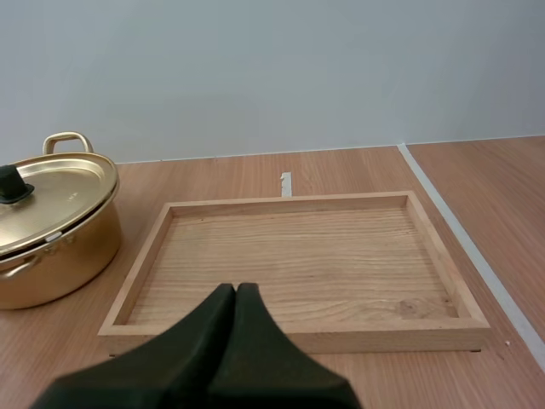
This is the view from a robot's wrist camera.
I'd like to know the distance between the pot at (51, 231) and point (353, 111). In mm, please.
367
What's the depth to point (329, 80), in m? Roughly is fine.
0.42
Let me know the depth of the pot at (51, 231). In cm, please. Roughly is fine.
24
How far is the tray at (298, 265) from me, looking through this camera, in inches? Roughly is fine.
11
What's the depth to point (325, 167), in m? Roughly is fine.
0.43
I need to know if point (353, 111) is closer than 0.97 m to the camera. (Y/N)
Y
